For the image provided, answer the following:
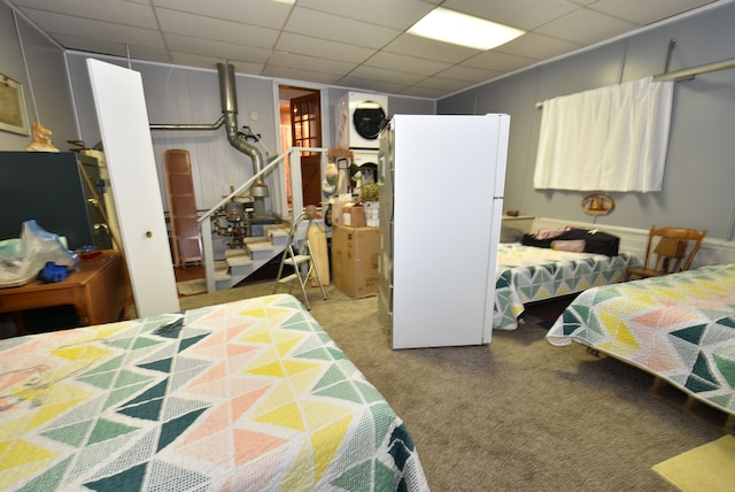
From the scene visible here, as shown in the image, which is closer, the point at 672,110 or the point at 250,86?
the point at 672,110

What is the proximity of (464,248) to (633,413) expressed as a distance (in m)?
1.33

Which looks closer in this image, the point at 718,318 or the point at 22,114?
the point at 718,318

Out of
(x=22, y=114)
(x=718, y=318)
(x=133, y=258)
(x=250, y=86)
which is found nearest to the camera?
(x=718, y=318)

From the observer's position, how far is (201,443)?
2.24 feet

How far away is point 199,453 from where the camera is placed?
659 mm

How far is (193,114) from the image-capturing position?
450 cm

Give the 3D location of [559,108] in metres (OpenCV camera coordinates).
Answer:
(2.31, -1.65, 3.70)

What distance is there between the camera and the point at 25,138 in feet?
8.97

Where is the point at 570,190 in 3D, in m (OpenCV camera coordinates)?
(2.50, -0.69, 3.81)

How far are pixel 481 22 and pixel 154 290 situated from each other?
368 centimetres

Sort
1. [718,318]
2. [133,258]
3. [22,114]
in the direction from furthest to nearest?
[22,114] > [133,258] > [718,318]

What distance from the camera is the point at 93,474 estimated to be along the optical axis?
60 cm

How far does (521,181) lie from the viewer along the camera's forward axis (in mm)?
4430

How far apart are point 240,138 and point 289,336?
4.36m

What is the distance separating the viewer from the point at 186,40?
347 cm

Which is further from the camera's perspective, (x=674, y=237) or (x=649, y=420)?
(x=674, y=237)

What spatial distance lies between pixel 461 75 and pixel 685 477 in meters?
4.73

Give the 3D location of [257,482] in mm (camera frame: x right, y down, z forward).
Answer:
(-225, 484, 633)

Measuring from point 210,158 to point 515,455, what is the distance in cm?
506

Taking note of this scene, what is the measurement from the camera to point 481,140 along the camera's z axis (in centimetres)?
215

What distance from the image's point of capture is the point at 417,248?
2.26 metres

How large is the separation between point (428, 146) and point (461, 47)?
7.34 feet
